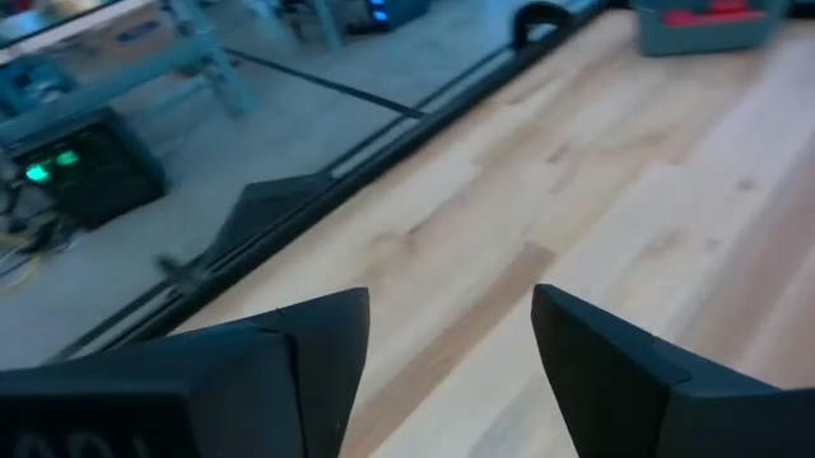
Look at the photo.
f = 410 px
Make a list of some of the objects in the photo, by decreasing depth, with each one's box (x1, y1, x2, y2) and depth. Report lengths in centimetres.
1. blue metal frame: [0, 0, 251, 146]; 248.1 cm
2. cardboard box: [98, 3, 177, 62]; 241.0 cm
3. black electronic device: [9, 108, 167, 229]; 218.2 cm
4. teal plastic box: [632, 0, 790, 56]; 50.0 cm

